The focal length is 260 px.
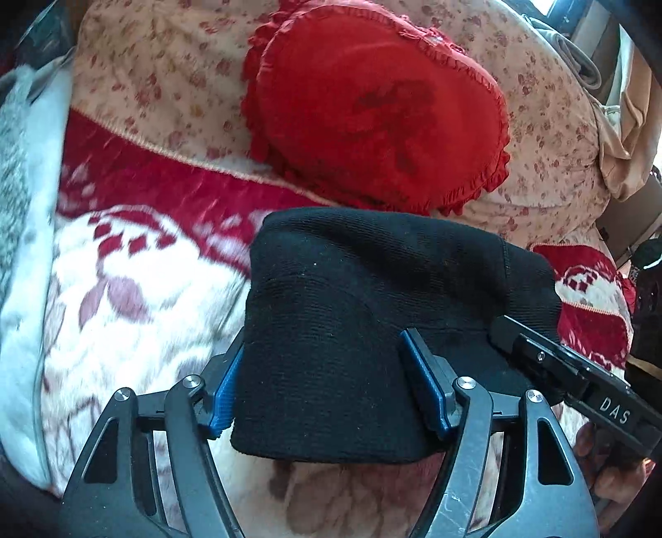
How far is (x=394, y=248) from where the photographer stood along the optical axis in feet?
0.422

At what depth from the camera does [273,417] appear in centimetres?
6.6

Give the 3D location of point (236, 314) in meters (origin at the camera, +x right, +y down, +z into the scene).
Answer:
(-0.064, 0.030, 0.170)

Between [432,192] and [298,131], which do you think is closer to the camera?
[298,131]

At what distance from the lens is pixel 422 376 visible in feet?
0.271

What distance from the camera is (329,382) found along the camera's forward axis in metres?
0.077

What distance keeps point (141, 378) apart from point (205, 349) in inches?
2.09

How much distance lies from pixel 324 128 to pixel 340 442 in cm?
30.5

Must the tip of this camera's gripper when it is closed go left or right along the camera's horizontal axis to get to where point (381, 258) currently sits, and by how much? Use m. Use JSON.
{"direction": "right", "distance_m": 0.028}

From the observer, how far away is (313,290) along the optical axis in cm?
10.3

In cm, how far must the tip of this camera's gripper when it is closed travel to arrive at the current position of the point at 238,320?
7.3

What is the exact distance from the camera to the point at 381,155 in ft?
0.967

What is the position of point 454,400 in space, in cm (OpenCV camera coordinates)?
(4.1, 4.2, 6.8)

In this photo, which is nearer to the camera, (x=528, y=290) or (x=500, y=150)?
(x=528, y=290)

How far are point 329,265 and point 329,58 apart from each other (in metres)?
0.259

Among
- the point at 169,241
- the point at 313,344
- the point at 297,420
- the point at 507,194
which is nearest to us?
the point at 297,420

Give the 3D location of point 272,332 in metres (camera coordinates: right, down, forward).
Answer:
(-0.020, 0.022, 0.090)

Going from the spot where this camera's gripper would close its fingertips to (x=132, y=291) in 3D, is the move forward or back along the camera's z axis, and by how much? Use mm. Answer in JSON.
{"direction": "forward", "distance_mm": 25}

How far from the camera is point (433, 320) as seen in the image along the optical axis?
0.418 ft

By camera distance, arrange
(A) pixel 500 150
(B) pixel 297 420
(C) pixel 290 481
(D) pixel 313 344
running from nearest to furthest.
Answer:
(B) pixel 297 420 < (D) pixel 313 344 < (C) pixel 290 481 < (A) pixel 500 150

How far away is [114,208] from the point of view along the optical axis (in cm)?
19.8

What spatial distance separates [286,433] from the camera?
62mm

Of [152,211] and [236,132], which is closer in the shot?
[152,211]

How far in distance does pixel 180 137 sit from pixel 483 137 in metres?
0.469

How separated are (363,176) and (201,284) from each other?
9.51 inches

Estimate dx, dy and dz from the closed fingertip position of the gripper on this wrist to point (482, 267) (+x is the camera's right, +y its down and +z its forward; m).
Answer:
(0.092, -0.037, 0.001)
